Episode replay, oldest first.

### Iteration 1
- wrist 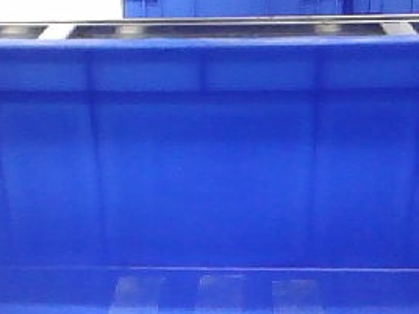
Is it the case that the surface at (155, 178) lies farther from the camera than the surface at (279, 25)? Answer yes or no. No.

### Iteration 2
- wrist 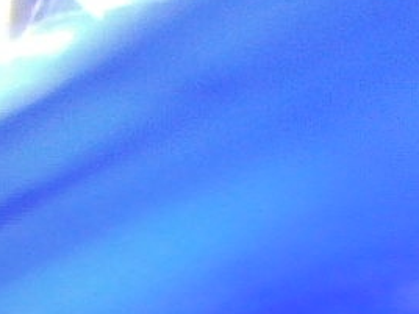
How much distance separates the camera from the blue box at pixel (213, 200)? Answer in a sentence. I'd estimate 23 cm.
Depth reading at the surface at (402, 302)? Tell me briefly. Estimated at 28 cm.
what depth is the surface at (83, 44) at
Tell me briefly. Close to 18 cm.
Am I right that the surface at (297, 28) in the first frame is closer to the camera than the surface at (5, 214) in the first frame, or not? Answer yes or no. No.
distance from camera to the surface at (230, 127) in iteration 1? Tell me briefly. Somewhere near 48 cm.

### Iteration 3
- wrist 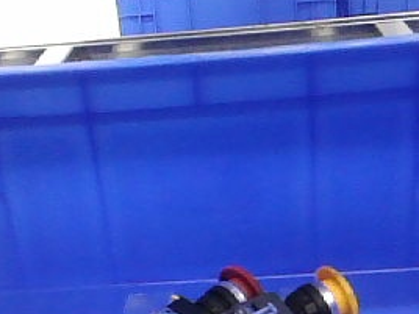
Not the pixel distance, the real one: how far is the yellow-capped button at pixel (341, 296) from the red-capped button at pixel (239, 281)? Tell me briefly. About 6 cm, straight-line.
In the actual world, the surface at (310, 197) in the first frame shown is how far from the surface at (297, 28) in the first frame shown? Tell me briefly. Approximately 68 cm.
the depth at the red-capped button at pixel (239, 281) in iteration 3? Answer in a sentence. It's about 47 cm away.
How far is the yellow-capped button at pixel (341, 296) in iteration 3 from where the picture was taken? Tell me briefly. 45 cm or so.
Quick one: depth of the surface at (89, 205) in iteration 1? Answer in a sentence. I'd say 51 cm.
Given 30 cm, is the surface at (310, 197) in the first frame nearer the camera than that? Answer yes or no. No.
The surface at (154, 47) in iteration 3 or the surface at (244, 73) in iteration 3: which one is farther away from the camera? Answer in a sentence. I think the surface at (154, 47) in iteration 3.
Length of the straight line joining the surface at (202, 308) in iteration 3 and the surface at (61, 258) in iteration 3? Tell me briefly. About 12 cm, straight-line.
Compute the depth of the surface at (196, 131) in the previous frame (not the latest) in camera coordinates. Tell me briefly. 20 cm, roughly.
